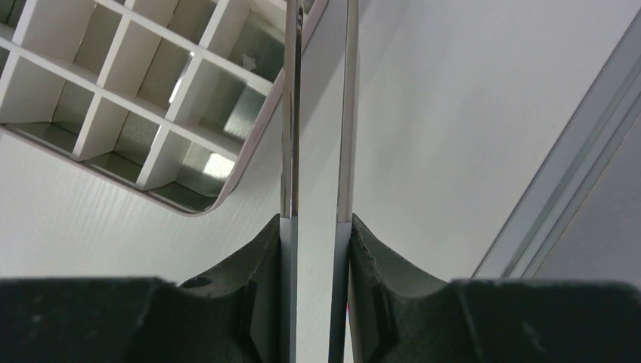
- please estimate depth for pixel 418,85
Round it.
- 25 cm
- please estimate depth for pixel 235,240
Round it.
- 26 cm
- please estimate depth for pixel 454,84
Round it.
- 25 cm
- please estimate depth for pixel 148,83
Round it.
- 23 cm
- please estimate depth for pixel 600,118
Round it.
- 27 cm
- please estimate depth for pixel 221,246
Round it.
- 26 cm
